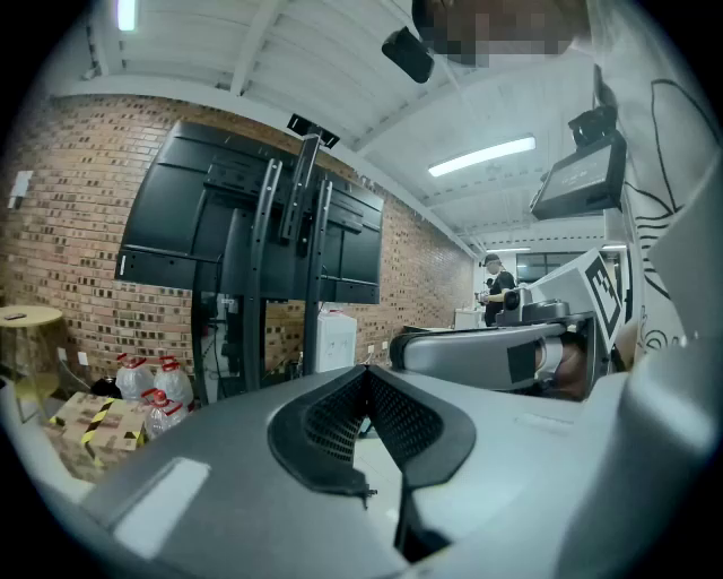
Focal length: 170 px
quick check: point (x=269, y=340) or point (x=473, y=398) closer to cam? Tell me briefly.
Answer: The nearer to the camera, of point (x=269, y=340) and point (x=473, y=398), is point (x=473, y=398).
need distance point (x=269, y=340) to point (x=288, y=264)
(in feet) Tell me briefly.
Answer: The vector from point (x=269, y=340) to point (x=288, y=264) has a length of 3.1 feet.
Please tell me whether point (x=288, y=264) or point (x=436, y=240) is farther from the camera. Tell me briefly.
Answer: Of point (x=288, y=264) and point (x=436, y=240), the one sitting further away is point (x=436, y=240).
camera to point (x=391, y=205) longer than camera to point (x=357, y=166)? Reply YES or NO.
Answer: YES
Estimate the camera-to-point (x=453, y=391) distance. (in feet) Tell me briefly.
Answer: The depth of point (x=453, y=391) is 0.2 feet.
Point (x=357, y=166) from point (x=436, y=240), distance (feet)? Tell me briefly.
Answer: Point (x=357, y=166) and point (x=436, y=240) sit about 6.9 feet from each other.
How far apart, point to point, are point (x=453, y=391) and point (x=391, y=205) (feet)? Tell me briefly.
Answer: Straight-line distance, point (x=453, y=391) to point (x=391, y=205): 8.3 feet.
